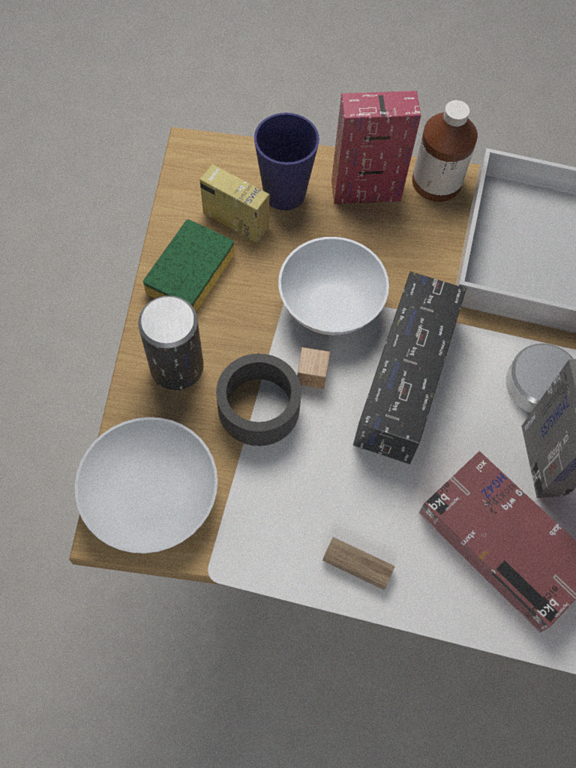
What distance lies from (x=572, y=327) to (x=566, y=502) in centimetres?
23.0

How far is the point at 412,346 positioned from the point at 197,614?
0.889m

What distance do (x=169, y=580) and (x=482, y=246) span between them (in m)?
0.932

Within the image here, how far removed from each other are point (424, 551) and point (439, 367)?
0.211 m

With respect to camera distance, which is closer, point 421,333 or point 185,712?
point 421,333

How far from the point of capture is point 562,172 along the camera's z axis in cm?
118.2

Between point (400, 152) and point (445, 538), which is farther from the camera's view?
point (400, 152)

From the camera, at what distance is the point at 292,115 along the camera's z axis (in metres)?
1.121

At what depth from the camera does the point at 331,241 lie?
3.668 ft

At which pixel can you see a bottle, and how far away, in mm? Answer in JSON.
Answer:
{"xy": [445, 153], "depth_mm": 1118}

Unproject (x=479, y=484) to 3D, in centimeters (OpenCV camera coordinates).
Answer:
(21.6, 11.4, 99.8)

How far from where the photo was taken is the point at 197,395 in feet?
3.535

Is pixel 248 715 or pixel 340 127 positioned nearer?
pixel 340 127

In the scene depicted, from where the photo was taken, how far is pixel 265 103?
2.234 m

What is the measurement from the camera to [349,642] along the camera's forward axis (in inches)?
66.47

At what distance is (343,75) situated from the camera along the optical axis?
7.478 feet

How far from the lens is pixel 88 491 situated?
3.284 ft

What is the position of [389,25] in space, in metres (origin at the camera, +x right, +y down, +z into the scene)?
(0.271, -0.954, 2.356)
